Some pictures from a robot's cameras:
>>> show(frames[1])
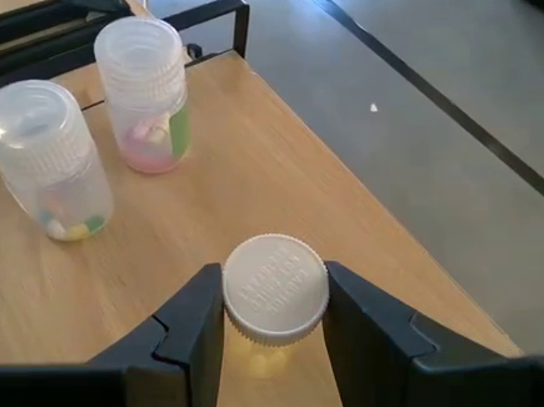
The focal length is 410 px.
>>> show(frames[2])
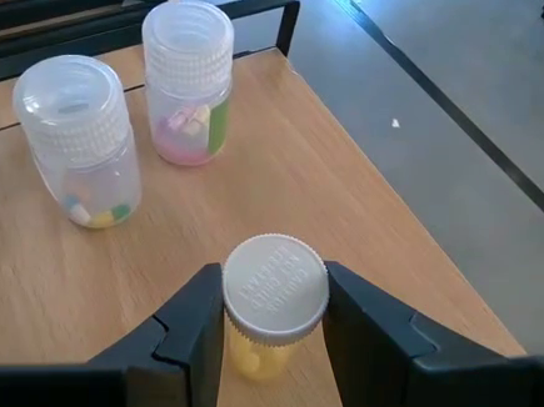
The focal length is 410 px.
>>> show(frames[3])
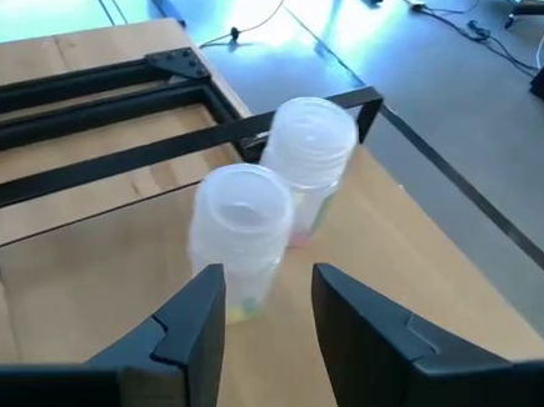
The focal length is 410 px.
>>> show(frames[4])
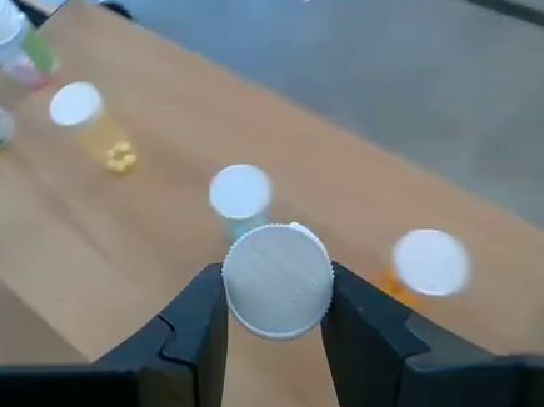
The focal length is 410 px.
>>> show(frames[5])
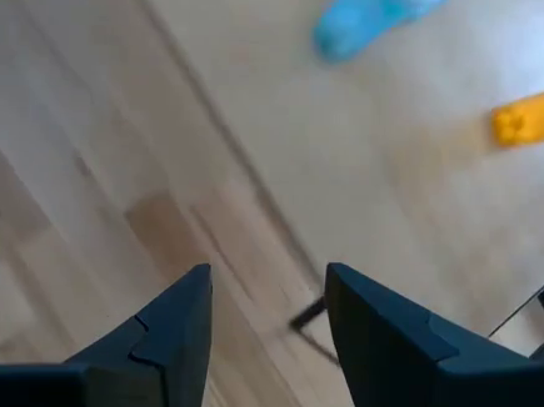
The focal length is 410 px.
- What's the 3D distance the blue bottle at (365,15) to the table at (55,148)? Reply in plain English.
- Going straight from the blue bottle at (365,15) to the table at (55,148) covers 22.8 cm.
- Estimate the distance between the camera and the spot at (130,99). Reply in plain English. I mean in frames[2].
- The estimated depth of the spot at (130,99) from the camera is 19.4 cm.
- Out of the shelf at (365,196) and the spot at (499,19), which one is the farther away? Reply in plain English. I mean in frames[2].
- Seen from the camera, of the shelf at (365,196) and the spot at (499,19) the further one is the spot at (499,19).
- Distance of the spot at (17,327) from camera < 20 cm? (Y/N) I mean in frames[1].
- Y
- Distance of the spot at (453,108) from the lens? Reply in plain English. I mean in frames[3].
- Relative to the camera, the spot at (453,108) sits at a depth of 214.5 cm.
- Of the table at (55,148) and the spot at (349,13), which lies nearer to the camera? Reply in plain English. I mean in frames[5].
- Comparing the table at (55,148) with the spot at (349,13), the nearer to the camera is the spot at (349,13).
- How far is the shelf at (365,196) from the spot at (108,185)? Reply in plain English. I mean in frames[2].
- The distance of the shelf at (365,196) from the spot at (108,185) is about 11.3 cm.
